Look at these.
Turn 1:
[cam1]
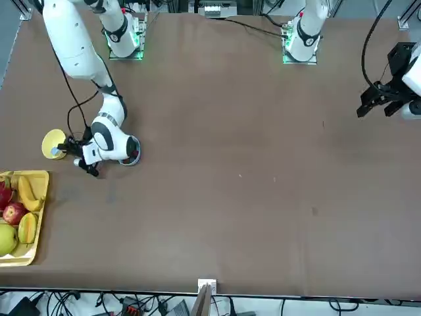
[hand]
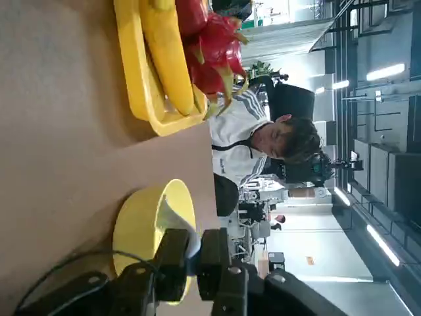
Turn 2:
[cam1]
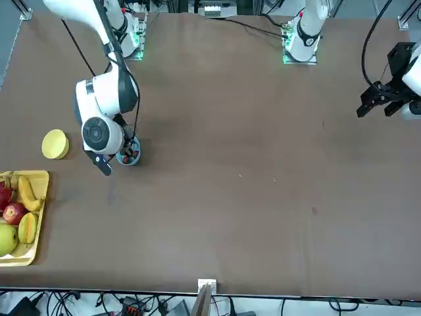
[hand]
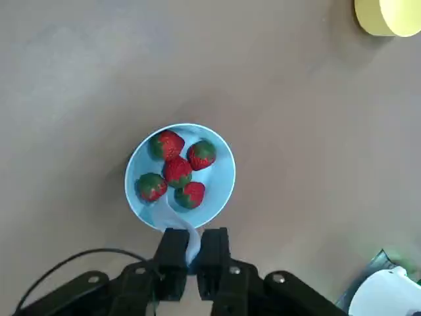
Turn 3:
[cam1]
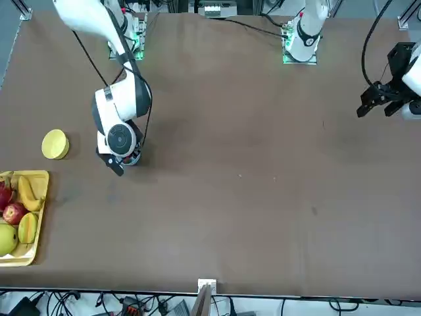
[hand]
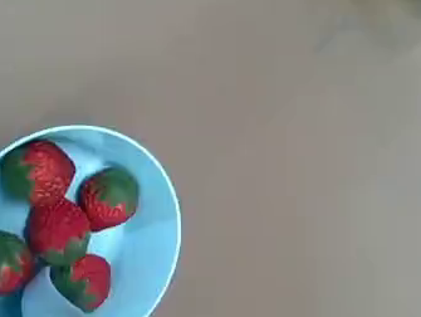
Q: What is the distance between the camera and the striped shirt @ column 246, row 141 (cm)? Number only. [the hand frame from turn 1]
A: 109
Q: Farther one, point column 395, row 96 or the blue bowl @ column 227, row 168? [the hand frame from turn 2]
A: point column 395, row 96
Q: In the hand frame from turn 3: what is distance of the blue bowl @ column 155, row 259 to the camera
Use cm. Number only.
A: 26
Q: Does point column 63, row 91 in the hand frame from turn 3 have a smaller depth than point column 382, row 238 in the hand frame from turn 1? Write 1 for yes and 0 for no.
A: 1
